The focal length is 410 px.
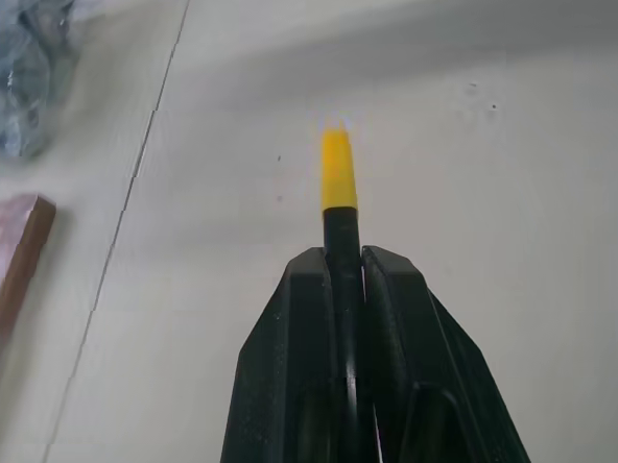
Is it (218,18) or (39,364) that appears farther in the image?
(218,18)

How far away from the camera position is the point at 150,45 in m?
0.35

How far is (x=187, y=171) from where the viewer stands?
0.866 feet

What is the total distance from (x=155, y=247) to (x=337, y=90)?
14.9cm

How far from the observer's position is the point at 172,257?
233 mm

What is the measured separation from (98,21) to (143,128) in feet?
0.61

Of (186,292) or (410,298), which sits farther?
(186,292)

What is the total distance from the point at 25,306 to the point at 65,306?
0.03 metres

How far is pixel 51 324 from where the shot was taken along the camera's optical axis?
233 mm

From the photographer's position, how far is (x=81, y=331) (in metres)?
0.23

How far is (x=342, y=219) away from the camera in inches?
3.97

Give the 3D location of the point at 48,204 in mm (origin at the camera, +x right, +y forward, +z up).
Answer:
(-176, 274, 18)

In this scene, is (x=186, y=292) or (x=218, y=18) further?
(x=218, y=18)

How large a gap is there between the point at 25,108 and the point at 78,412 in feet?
0.72

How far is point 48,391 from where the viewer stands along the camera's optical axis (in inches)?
8.33

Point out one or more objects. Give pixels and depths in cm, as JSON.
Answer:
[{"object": "black marker", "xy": [339, 230], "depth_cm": 9.9}, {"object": "cap", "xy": [337, 169], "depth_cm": 11.1}]

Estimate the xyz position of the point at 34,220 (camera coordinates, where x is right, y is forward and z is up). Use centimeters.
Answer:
(-17.9, 26.5, 0.7)

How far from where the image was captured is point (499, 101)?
0.22 meters
